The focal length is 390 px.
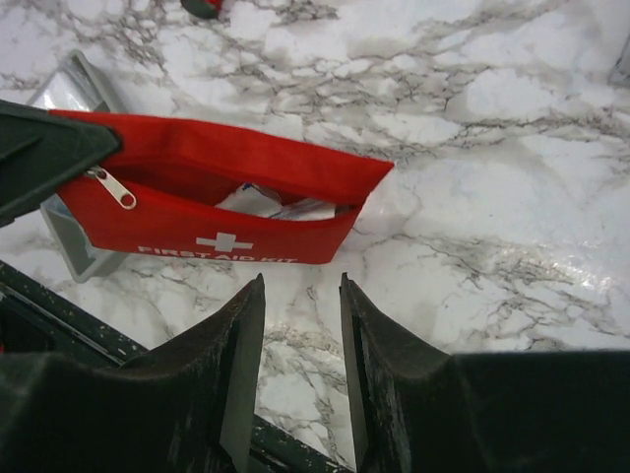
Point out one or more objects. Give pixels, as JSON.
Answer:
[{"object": "pouch", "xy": [213, 202]}]

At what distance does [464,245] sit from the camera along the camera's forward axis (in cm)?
30.9

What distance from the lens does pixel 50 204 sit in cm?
42.0

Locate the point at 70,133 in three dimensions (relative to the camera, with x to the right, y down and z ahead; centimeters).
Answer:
(-12.8, -5.4, 19.8)

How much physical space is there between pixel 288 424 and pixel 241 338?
0.904ft

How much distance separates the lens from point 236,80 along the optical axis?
399mm

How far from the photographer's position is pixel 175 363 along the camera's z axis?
0.244 feet

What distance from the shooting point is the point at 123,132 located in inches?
8.09

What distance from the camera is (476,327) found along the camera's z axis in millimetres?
299

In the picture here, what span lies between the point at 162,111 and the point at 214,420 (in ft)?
1.380

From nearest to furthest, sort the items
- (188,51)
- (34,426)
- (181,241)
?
1. (34,426)
2. (181,241)
3. (188,51)

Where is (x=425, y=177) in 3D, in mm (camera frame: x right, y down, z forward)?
(91, -51, 325)

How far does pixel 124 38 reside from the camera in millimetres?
460

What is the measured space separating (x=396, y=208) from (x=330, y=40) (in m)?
0.177

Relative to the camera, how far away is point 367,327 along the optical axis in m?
0.096

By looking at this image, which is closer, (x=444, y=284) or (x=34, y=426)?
(x=34, y=426)

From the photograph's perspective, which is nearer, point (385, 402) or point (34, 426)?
point (34, 426)

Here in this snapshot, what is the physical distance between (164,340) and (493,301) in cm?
31.2
